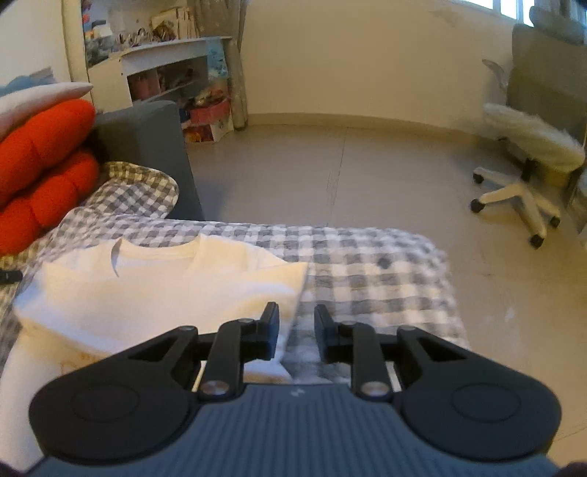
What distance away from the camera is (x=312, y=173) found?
1.37 meters

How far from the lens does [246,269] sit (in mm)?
277

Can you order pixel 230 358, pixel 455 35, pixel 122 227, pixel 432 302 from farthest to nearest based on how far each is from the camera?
pixel 455 35
pixel 122 227
pixel 432 302
pixel 230 358

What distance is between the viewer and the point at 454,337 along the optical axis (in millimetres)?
228

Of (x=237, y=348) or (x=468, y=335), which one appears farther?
(x=468, y=335)

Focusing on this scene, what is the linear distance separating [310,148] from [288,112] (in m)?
0.56

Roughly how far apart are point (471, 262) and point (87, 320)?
3.484 ft

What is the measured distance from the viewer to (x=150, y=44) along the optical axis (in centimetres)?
83.8

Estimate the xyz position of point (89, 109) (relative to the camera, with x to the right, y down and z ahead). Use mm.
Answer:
(-483, -315, 443)

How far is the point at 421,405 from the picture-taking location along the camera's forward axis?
0.05m

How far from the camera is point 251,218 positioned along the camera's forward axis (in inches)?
43.61

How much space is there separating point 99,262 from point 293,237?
10.58 inches

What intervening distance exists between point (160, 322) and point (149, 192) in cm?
43.6

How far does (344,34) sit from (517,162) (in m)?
1.58

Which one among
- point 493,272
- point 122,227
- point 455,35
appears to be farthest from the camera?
point 455,35

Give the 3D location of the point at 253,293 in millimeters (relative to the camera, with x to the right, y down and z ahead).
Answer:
(-39, 46, 245)

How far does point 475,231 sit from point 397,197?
39.1 centimetres

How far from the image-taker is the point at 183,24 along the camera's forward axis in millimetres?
1292

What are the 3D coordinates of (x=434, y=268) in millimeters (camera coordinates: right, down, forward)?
(167, 31, 297)

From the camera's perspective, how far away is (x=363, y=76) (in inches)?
64.31

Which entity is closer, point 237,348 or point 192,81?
point 237,348

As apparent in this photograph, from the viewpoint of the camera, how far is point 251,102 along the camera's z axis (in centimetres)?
194.4
